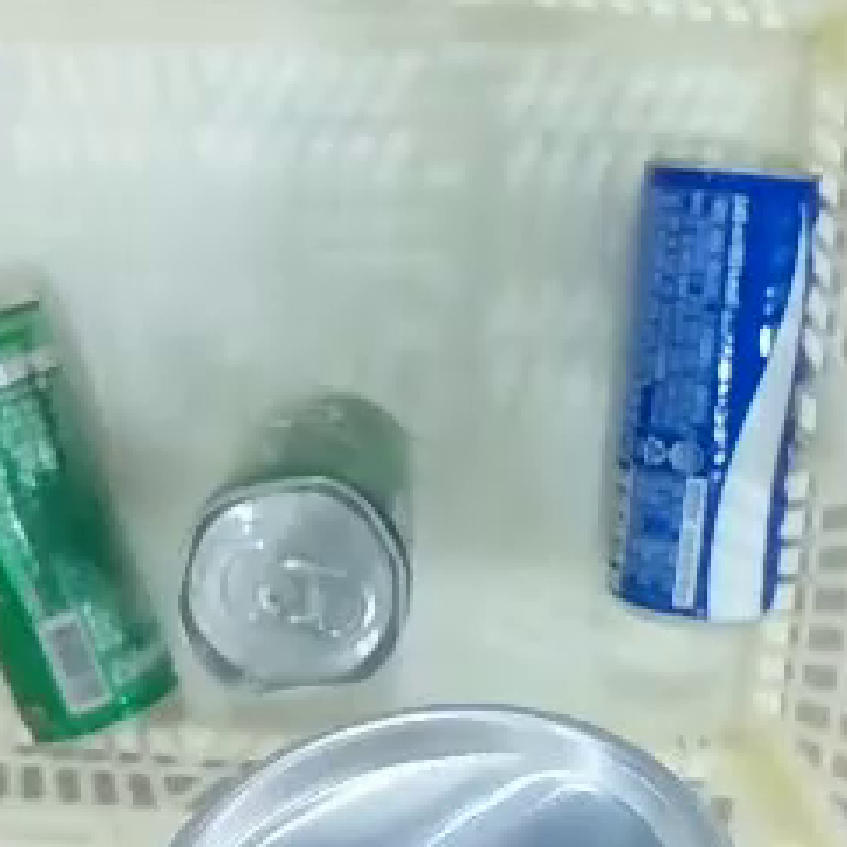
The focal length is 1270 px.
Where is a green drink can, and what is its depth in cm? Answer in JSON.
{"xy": [295, 582], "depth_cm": 27.9}
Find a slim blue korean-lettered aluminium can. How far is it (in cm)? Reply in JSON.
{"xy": [722, 260], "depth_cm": 33.9}
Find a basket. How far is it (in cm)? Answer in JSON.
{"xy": [309, 57], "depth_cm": 37.3}
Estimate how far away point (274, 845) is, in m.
0.108
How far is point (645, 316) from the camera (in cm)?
35.9
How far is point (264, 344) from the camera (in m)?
0.396
